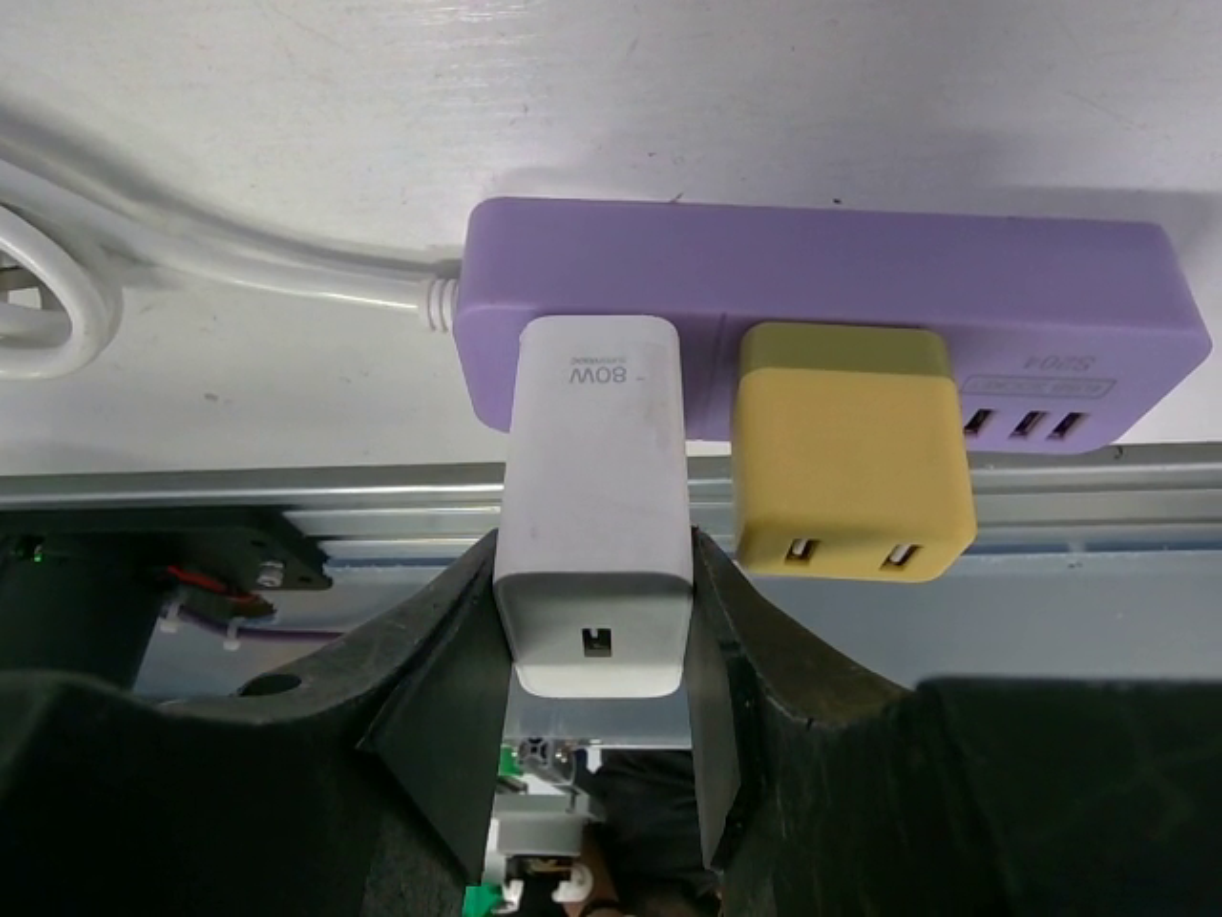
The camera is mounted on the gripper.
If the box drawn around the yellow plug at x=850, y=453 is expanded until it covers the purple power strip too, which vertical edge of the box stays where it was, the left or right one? left
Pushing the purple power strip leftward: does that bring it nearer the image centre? yes
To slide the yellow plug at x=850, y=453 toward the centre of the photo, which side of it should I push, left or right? right
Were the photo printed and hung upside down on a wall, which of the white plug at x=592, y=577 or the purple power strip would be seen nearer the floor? the purple power strip
